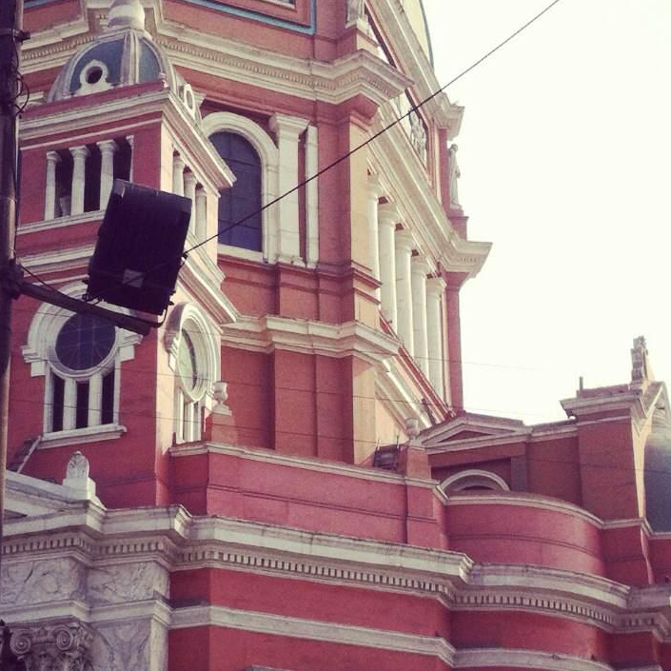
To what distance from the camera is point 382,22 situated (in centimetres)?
3930

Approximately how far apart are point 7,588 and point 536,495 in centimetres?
863

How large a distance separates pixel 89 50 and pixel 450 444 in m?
9.08

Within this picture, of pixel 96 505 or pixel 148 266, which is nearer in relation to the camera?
pixel 148 266

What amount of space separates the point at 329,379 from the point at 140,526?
883 cm

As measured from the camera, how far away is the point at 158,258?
12.1 meters

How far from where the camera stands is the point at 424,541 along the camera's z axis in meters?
27.1

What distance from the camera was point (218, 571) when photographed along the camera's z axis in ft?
83.5

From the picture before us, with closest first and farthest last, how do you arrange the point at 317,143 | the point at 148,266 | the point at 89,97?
the point at 148,266, the point at 89,97, the point at 317,143

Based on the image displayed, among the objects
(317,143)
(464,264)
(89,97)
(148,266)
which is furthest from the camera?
(464,264)

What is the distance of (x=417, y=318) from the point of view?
4034 cm

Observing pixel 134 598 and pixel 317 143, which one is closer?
pixel 134 598

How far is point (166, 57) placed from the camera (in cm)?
3034

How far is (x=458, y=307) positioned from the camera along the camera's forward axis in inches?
1703

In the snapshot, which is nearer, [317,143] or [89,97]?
[89,97]

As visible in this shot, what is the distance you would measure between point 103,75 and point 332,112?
7.17 meters

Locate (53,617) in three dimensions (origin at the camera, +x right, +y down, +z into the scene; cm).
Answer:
(-374, 373, 2464)

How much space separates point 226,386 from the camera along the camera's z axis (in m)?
31.4

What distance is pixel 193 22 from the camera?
116 feet

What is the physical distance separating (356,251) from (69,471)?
434 inches

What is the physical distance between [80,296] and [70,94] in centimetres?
389

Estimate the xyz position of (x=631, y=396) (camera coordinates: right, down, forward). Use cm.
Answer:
(487, 99, 3089)

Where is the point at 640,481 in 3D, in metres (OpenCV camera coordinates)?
(4.93, 2.35, 30.46)
